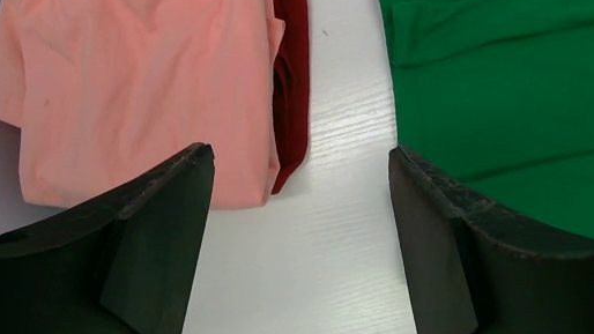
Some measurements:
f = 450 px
Q1. With the camera turning rightward, would whatever is at the centre of the current view leave the shot later or earlier than the pink shirt @ x=135, y=42?
A1. later

Q2. If the green cloth @ x=536, y=59 were knocked straight sideways toward the farther of the photo's left and right edges, which edge would it head for, left or right?
A2. left

